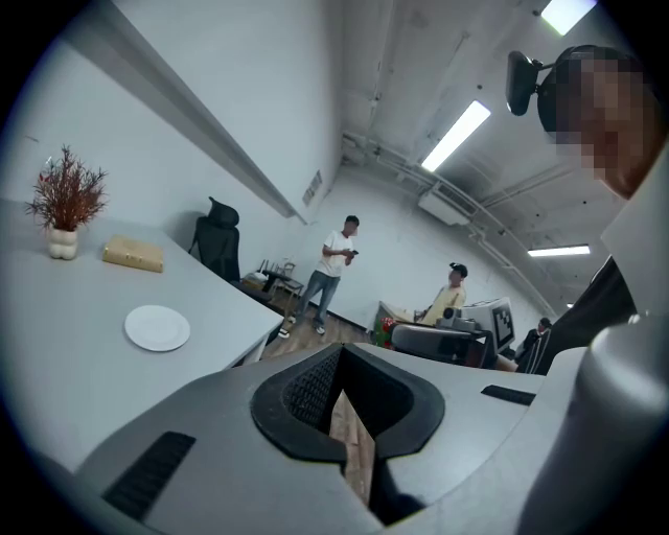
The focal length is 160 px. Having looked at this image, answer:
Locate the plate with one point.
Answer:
[158, 327]

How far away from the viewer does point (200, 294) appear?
17.23 inches

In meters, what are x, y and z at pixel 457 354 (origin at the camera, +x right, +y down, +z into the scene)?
(0.138, 0.102, 0.143)

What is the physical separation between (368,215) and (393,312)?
189.0cm

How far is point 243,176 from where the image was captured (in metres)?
1.157

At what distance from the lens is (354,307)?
3101 mm

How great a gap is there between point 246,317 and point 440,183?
3089 mm

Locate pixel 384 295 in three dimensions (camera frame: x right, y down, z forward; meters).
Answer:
(0.935, 0.563, 3.065)

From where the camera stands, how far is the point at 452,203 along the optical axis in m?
2.300

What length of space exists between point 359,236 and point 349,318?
1.647 metres

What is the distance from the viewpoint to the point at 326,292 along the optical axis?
2.142 meters

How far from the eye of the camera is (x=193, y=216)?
0.896 meters

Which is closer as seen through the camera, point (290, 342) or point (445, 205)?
point (290, 342)

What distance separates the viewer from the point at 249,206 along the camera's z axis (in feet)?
4.756

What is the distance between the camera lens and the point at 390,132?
1.884m

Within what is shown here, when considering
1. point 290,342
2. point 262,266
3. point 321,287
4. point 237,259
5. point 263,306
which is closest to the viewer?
point 263,306

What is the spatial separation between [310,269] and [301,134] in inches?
88.36

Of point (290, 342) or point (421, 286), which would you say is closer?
point (290, 342)
